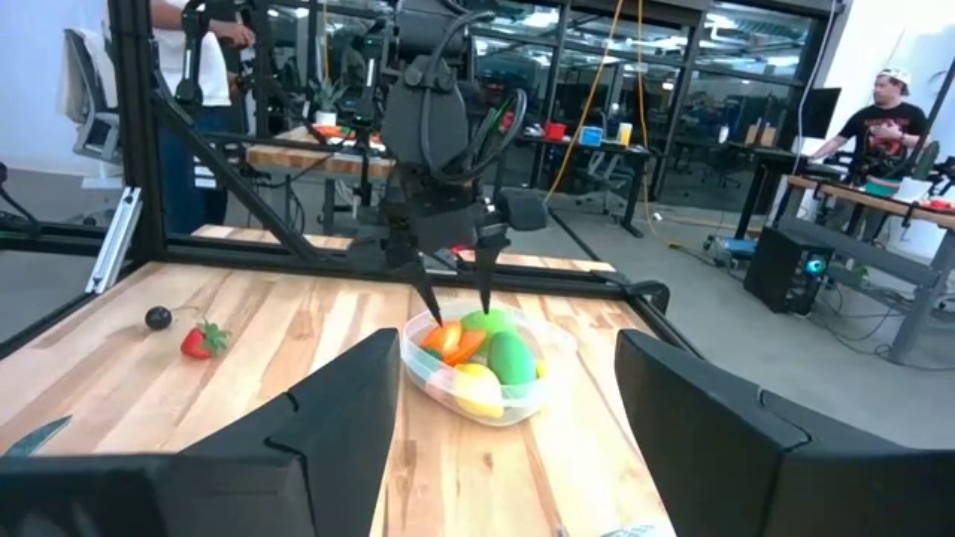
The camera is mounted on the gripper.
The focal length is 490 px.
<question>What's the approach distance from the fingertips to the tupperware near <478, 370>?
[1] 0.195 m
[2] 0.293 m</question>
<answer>[2] 0.293 m</answer>
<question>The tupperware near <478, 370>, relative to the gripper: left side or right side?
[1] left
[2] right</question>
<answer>[1] left</answer>
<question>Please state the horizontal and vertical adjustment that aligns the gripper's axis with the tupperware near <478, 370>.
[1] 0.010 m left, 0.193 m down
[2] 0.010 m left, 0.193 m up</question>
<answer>[1] 0.010 m left, 0.193 m down</answer>
